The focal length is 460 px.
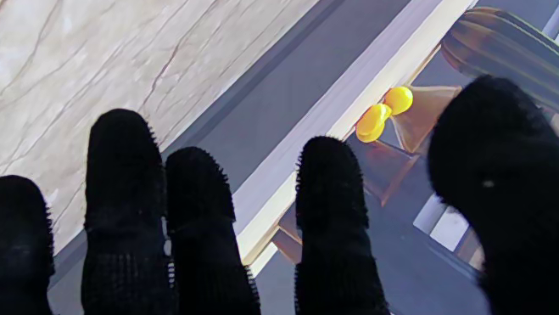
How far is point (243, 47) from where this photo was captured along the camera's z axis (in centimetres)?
47.3

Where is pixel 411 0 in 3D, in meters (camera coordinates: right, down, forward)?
(0.168, -0.203, 0.635)

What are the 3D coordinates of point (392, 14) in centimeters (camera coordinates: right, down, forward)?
(14.0, -18.0, 61.7)

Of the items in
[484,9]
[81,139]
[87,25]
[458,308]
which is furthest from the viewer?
[484,9]

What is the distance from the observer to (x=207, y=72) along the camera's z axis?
0.43m

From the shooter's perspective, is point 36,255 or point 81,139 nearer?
point 36,255

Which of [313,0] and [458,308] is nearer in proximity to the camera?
[458,308]

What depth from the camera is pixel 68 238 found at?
0.40m

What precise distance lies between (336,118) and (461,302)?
219mm

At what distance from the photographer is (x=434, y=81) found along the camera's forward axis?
57.6 cm

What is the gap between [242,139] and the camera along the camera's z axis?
0.49 meters

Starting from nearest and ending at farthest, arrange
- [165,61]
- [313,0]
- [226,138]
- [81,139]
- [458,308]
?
1. [81,139]
2. [165,61]
3. [458,308]
4. [226,138]
5. [313,0]

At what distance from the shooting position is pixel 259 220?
0.45 meters

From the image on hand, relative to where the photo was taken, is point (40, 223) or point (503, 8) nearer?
point (40, 223)

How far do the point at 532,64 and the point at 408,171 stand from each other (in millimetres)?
245

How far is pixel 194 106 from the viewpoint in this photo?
46.3 cm

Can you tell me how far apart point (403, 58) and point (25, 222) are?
539mm

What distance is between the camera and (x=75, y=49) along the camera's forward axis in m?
0.22

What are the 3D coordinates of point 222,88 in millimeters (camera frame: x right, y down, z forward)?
(-64, -75, 510)

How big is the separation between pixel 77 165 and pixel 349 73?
343 mm

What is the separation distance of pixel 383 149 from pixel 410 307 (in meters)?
0.17

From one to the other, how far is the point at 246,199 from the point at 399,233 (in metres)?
0.15

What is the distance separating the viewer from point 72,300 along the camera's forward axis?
389 millimetres
